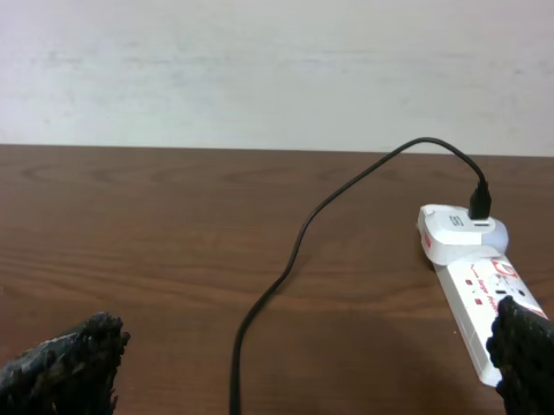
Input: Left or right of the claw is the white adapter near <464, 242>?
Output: right
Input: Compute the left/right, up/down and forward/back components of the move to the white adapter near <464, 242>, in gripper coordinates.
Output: right: 14.6 cm / down: 9.3 cm / forward: 21.1 cm
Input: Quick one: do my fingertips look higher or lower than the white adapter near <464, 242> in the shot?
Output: lower
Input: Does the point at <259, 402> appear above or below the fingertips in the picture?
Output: below
